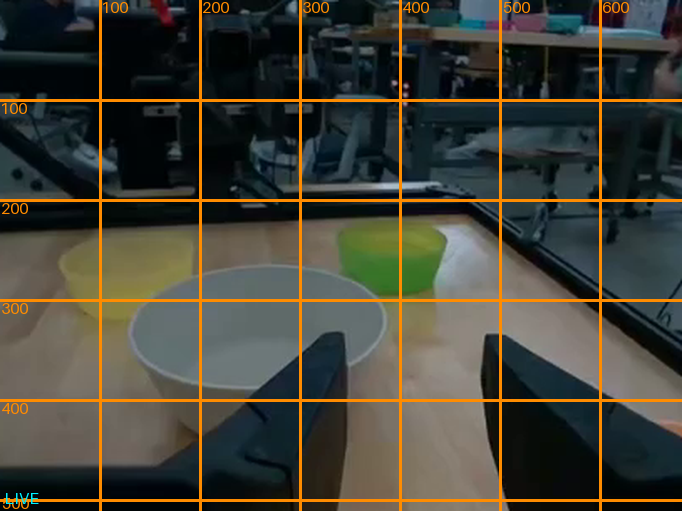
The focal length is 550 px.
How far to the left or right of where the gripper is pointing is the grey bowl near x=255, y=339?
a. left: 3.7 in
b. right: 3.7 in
a. left: 3.7 in

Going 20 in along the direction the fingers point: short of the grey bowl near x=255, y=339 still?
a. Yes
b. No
b. No

